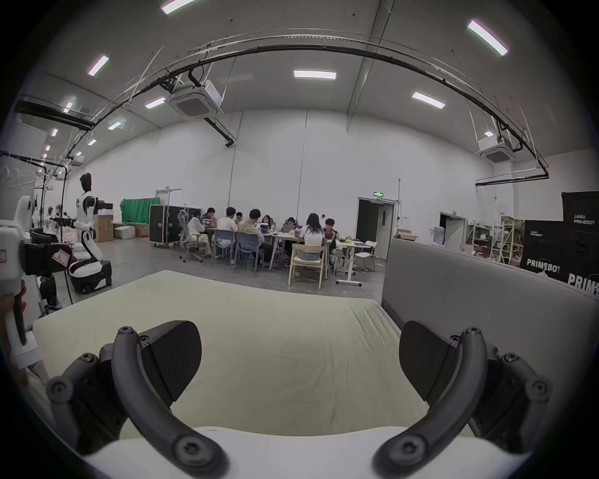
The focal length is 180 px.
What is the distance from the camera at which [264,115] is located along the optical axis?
5757mm

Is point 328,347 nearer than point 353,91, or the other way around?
point 328,347

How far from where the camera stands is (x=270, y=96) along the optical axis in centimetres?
489.4

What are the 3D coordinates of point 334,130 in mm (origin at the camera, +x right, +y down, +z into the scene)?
(1306, -4038, 5688)

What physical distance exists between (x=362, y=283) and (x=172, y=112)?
369.13 inches

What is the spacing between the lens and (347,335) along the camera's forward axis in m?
0.831

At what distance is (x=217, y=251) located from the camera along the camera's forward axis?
437.0 centimetres

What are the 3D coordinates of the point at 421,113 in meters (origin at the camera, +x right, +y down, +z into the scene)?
(4.407, -4.582, 4.308)

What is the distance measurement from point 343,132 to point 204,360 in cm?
708.8

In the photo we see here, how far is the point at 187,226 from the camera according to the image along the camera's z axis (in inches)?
136.47

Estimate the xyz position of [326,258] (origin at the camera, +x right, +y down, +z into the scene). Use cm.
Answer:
(53.9, 37.5, 346.9)

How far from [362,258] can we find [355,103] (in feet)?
15.035

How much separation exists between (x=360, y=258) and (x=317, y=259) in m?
2.260

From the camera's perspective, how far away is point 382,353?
66.4 cm

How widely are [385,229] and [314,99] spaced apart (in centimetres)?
552.4

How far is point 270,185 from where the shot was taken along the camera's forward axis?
6.003m

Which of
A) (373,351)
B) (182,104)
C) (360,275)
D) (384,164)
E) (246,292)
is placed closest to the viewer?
(373,351)

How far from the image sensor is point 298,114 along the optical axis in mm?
5695

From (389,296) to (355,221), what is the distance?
5126mm

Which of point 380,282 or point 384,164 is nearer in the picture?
point 380,282

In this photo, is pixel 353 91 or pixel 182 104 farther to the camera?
pixel 353 91

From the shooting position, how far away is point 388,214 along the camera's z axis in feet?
20.330

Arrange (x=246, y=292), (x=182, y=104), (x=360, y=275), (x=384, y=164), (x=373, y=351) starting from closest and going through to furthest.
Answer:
(x=373, y=351), (x=246, y=292), (x=182, y=104), (x=360, y=275), (x=384, y=164)
